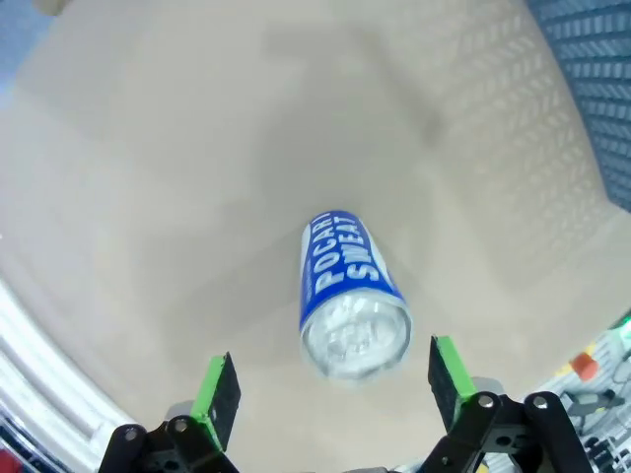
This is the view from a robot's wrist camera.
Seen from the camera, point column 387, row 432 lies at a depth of 14.1 in.
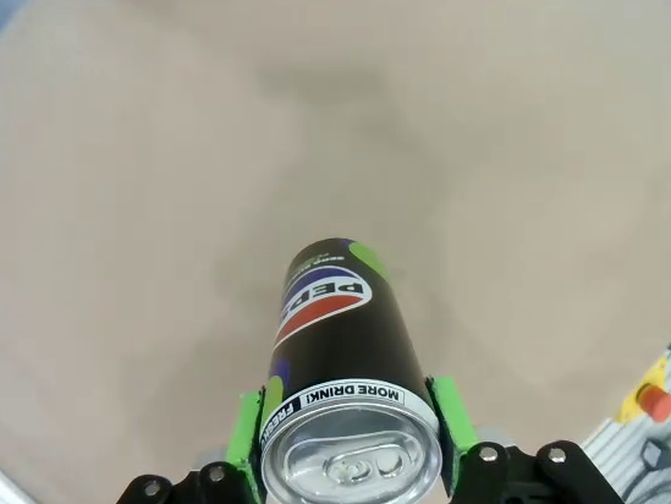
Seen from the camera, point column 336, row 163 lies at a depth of 11.0 in.
